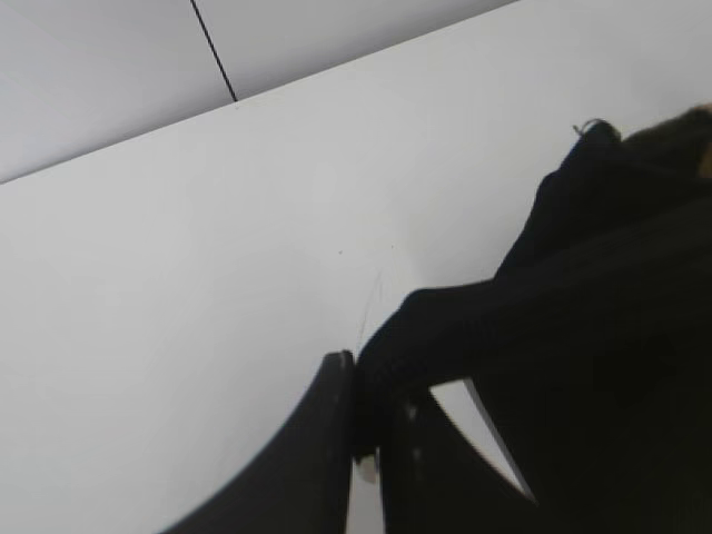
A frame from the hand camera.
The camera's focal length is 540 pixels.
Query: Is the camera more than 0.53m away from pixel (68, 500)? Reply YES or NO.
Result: NO.
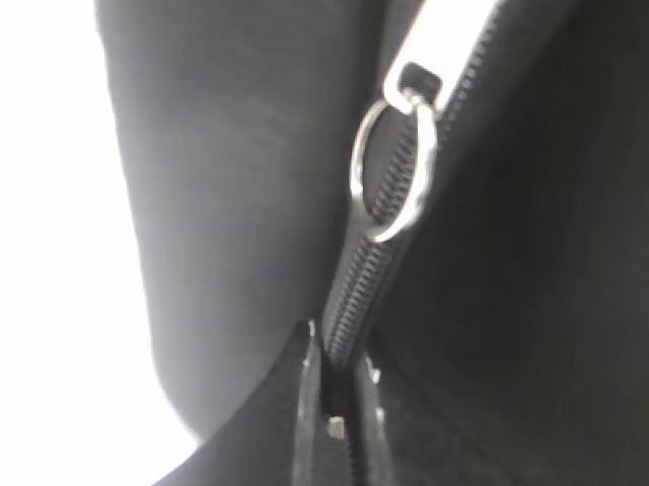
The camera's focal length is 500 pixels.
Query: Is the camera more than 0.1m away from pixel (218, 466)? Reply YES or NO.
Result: NO.
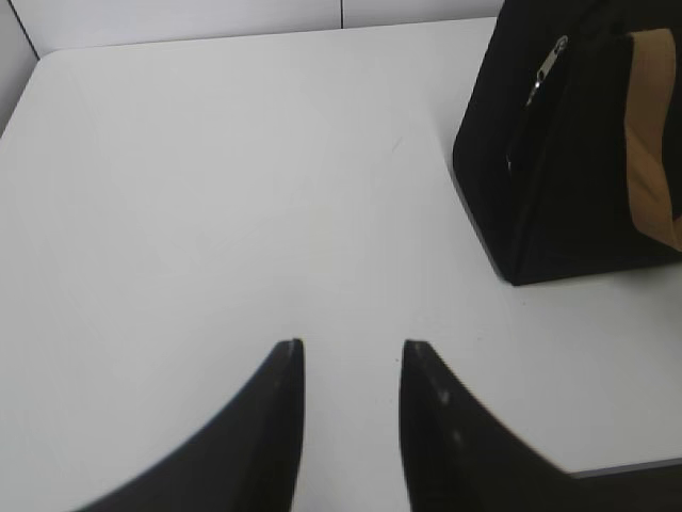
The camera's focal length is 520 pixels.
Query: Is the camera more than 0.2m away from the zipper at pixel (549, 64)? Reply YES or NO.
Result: YES.
